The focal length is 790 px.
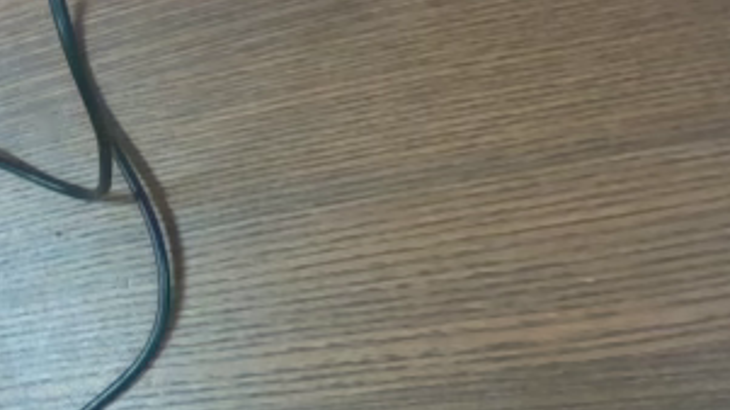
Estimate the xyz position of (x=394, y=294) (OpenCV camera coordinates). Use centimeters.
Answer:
(0.8, 2.5, 21.5)

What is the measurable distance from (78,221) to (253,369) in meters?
0.07

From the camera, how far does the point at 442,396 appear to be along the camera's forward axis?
0.21m

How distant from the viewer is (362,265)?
0.22m

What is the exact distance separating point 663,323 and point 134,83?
16.6 cm

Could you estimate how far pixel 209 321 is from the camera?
0.22 meters

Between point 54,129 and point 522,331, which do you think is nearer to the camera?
point 522,331

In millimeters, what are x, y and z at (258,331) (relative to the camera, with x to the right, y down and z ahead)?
(-30, 36, 220)

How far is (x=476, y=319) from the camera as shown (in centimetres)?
21.0

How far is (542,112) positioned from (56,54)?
150mm

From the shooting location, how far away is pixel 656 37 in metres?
0.21

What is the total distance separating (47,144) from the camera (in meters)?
0.24

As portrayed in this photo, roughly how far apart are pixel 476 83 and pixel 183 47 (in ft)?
0.29

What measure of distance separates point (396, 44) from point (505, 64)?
0.101 feet

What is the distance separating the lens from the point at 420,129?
0.22 metres

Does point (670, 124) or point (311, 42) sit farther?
point (311, 42)

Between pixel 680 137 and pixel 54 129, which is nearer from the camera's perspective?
pixel 680 137

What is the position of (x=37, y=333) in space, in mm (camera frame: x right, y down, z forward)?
(-101, 39, 234)

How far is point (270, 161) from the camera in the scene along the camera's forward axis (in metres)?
0.23

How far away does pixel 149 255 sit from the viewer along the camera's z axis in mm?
231
